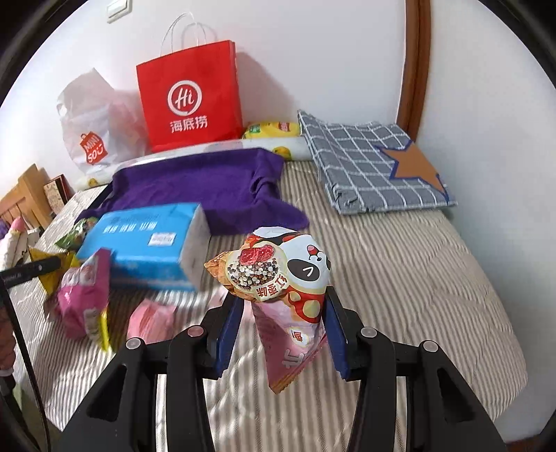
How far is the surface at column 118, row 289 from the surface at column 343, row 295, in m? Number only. 0.254
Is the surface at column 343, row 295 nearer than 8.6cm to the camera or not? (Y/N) N
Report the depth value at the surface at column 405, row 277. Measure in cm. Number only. 21.4
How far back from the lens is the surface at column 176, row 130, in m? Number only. 0.409
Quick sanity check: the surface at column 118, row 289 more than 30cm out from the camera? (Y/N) N
